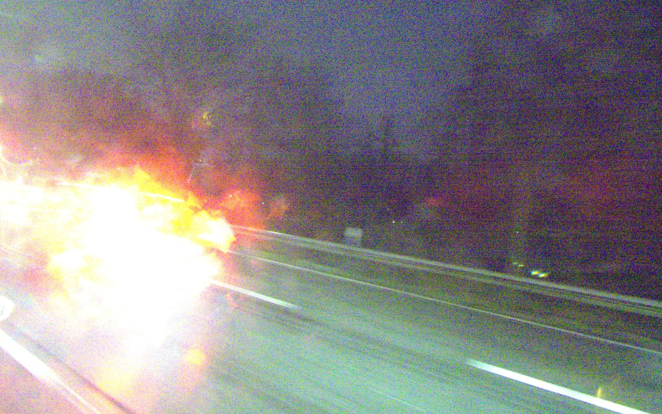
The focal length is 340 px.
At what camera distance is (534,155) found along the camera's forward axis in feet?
35.7

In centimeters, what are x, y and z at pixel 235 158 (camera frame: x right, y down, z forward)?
(-582, -333, 2037)

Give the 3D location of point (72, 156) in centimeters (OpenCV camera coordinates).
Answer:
(-2168, -483, 2833)

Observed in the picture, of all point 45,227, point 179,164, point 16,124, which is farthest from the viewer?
point 16,124

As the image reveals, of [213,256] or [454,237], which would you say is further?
[454,237]

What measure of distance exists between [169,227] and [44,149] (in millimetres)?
43183

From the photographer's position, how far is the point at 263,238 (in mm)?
11061

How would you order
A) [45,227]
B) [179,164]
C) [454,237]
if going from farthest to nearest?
[179,164]
[454,237]
[45,227]

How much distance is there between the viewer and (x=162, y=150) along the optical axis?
27556 millimetres

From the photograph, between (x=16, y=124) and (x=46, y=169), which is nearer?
(x=46, y=169)

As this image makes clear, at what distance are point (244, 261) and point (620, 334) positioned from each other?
882cm

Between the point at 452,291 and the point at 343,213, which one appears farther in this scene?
the point at 343,213

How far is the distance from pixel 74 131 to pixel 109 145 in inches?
132

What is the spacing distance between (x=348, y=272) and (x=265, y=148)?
9.42 meters

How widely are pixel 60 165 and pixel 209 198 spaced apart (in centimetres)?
1797

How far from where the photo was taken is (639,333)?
755cm

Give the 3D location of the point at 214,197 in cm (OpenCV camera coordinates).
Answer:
(-701, -110, 2017)

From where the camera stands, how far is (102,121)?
26205 millimetres

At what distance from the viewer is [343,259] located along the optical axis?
11.0 meters

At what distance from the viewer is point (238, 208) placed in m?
18.0

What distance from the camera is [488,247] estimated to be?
36.3 ft

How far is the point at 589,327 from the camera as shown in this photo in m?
7.03

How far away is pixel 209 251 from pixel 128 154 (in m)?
25.0
